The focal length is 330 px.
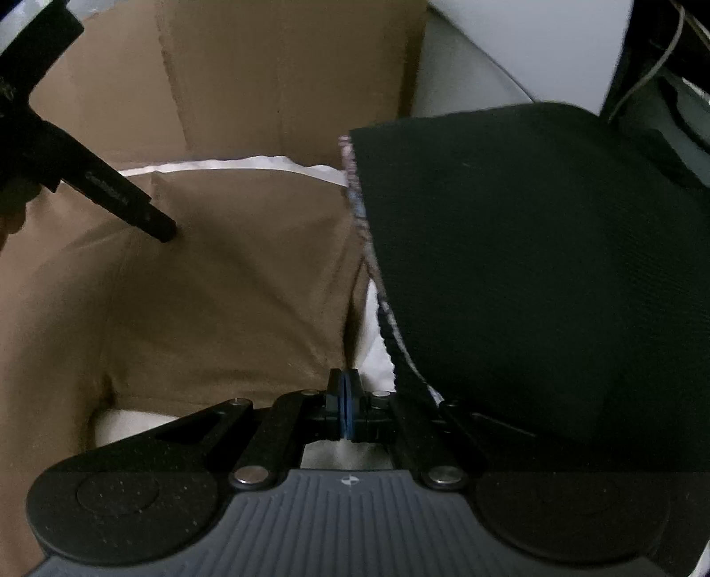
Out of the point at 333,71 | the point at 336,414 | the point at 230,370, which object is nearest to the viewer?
the point at 336,414

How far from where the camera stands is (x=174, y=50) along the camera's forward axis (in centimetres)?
20.9

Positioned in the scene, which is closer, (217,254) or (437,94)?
(217,254)

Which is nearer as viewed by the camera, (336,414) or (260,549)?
(260,549)

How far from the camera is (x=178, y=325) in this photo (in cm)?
16.2

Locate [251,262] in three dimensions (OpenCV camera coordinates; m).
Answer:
(-0.060, -0.023, 0.193)

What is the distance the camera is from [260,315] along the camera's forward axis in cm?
17.1

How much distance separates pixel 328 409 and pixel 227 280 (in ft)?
0.39

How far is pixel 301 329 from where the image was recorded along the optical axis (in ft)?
0.55

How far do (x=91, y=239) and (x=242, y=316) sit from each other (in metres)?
0.16

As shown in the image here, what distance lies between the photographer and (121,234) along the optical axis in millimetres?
202

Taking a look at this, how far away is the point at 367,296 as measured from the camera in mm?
186

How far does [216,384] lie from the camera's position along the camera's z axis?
14.4cm

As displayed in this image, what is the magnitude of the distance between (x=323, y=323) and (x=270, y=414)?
3.54 inches

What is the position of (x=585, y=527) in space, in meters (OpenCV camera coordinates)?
(0.038, 0.037, 0.033)

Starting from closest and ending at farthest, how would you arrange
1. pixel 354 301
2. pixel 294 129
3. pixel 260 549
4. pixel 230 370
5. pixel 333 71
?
1. pixel 260 549
2. pixel 230 370
3. pixel 354 301
4. pixel 333 71
5. pixel 294 129

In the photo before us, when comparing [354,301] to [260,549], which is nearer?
[260,549]

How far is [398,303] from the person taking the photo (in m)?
0.10

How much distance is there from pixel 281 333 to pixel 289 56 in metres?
0.22

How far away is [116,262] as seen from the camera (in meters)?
0.18

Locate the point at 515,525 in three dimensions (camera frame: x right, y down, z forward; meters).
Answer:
(0.027, 0.036, 0.039)

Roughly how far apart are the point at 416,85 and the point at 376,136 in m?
0.15

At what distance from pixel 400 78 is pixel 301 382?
22.7 cm
